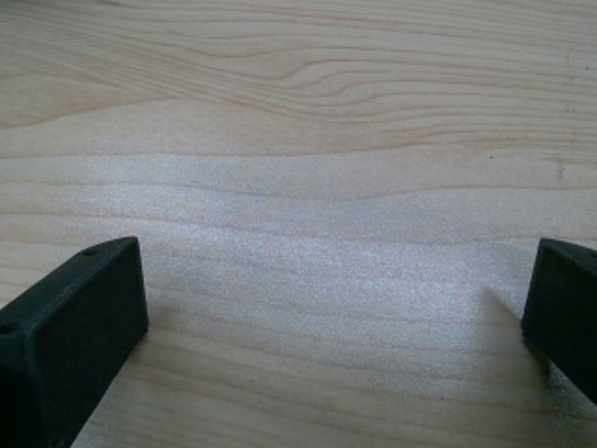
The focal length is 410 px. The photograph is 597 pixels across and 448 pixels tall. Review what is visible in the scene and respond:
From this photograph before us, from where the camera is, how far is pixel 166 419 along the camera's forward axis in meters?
0.065

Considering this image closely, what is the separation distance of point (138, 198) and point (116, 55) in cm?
4.3

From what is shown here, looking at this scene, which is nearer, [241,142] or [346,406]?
[346,406]

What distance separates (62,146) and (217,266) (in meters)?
0.045

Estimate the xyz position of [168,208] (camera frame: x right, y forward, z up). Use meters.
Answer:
(-0.026, 0.081, 0.003)

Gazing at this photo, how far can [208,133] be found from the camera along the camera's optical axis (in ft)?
0.294

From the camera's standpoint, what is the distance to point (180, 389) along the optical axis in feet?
0.220

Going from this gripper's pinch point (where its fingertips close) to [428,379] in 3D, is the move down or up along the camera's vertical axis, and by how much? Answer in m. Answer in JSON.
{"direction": "down", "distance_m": 0.020}

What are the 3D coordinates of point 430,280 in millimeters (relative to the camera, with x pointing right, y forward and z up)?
(24, 75, -11)

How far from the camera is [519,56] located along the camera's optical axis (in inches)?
3.92

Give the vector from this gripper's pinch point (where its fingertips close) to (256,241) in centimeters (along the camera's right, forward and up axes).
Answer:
(-1.7, -3.4, 0.3)

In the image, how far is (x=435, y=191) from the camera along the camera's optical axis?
0.273ft

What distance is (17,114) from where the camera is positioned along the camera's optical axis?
3.61 inches

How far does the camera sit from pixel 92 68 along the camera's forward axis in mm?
98

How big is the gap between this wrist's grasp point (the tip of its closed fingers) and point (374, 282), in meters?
0.038

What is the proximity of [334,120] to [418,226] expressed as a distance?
3.1 centimetres

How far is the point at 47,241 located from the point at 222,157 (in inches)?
1.50

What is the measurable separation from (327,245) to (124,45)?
0.074 meters

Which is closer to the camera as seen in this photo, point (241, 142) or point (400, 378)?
point (400, 378)

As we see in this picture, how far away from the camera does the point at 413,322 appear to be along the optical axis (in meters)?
0.072

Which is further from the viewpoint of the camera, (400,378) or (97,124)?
(97,124)

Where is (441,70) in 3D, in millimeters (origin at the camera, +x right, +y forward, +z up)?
(35, 98, 37)

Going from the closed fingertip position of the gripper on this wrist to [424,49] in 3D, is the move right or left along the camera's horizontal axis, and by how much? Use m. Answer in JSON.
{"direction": "right", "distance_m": 0.023}

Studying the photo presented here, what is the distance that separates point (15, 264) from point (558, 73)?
0.126 meters

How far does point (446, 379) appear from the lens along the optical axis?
67 millimetres
